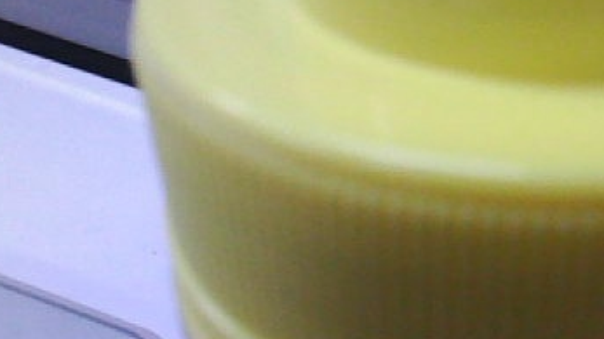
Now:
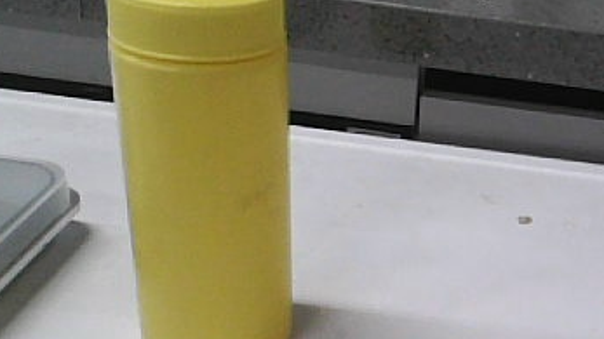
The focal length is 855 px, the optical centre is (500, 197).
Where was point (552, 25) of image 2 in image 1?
out of view
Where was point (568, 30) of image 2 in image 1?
out of view
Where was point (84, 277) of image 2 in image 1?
out of view
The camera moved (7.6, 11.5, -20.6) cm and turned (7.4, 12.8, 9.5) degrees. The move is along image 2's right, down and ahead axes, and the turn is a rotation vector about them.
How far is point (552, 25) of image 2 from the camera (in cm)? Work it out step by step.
Same point in image 1: out of view, so can't triangulate
Estimated depth: about 54.4 cm
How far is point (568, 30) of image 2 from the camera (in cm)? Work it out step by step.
Same point in image 1: out of view, so can't triangulate
Estimated depth: about 54.2 cm
